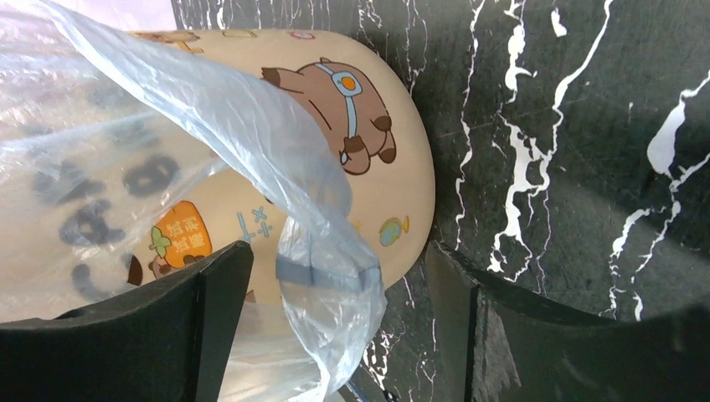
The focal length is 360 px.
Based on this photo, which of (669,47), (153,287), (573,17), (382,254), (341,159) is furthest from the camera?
(382,254)

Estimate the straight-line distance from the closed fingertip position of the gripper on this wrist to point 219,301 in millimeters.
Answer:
52

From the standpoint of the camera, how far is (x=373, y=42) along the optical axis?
0.817 feet

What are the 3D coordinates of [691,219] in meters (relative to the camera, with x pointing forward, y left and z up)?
(0.136, -0.127, -0.005)

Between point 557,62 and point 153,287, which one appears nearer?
point 153,287

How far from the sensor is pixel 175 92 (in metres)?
0.118

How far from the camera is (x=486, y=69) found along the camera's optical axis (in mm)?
187

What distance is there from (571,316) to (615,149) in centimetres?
11.3

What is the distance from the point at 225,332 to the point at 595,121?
0.167 metres

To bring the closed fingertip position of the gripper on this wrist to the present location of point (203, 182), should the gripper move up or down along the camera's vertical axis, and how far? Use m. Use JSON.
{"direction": "up", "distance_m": 0.026}

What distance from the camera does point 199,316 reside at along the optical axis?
0.318 ft

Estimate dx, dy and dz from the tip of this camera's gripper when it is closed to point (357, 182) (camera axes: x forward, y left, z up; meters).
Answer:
(0.045, -0.009, 0.030)

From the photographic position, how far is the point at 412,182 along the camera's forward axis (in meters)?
0.218

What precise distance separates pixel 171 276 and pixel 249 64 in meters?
0.119

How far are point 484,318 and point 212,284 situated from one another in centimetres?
7.4

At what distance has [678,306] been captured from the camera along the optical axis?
14.8 centimetres

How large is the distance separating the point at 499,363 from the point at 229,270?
0.281 feet

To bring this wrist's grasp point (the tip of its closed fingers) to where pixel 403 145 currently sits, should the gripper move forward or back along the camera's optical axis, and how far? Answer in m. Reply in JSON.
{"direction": "forward", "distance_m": 0.063}

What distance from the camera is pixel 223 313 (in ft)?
0.375

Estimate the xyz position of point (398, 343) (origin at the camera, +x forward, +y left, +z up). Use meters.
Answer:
(0.349, -0.042, -0.134)

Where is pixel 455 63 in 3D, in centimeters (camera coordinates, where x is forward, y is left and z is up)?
(20.1, -5.5, 7.9)

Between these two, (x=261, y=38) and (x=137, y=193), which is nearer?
(x=137, y=193)

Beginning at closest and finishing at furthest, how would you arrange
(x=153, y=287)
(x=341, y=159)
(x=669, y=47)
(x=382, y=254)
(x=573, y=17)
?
(x=153, y=287) → (x=669, y=47) → (x=573, y=17) → (x=341, y=159) → (x=382, y=254)

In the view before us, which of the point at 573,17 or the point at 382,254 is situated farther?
the point at 382,254

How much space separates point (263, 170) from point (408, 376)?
299 millimetres

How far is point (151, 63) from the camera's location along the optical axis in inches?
4.65

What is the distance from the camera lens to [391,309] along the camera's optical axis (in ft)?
1.117
